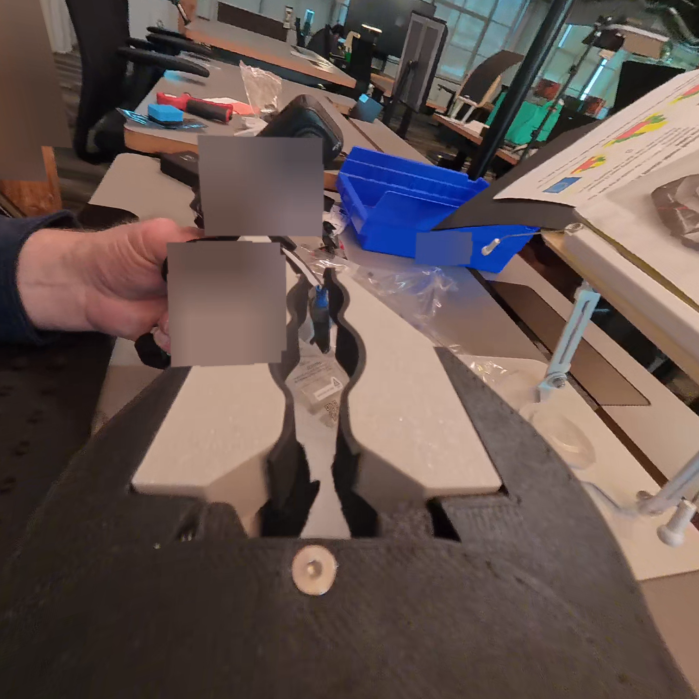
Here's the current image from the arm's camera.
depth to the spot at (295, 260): 22.8 cm
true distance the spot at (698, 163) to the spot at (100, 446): 43.6 cm
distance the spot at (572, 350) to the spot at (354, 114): 138.0 cm
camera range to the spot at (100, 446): 6.8 cm
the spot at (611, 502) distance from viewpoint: 36.1 cm
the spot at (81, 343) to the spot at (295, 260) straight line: 19.0 cm
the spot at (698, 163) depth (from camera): 30.8 cm
